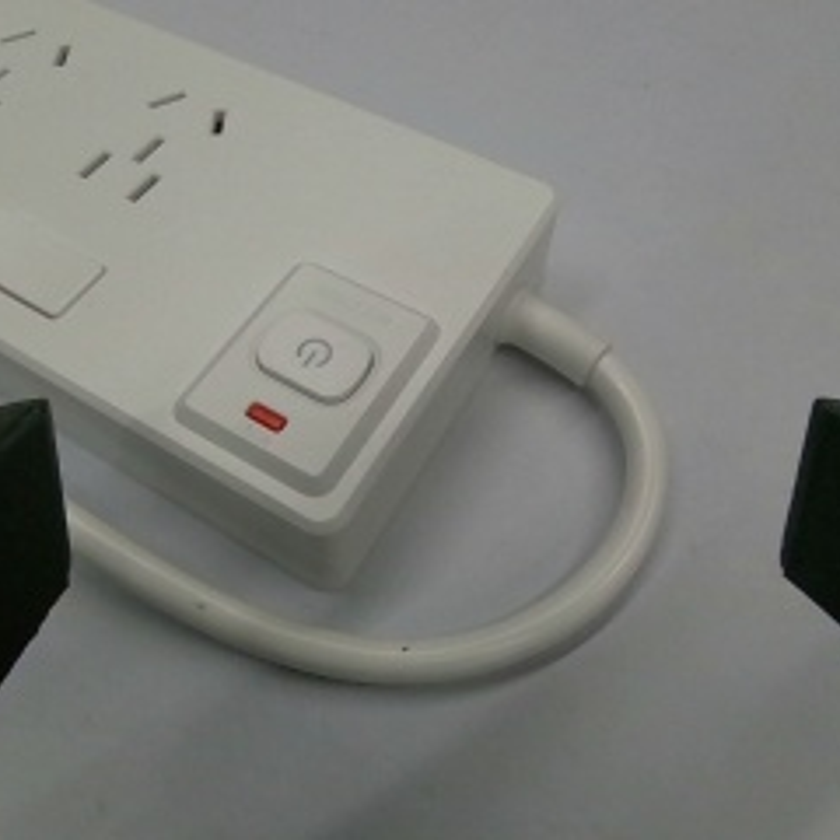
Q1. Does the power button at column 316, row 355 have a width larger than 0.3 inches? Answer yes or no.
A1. Yes.

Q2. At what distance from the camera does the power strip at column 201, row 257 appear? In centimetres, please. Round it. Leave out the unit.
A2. 14

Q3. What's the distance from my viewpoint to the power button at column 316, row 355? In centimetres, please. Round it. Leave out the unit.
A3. 12

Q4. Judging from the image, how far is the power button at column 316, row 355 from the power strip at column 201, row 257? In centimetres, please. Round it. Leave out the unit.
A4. 3

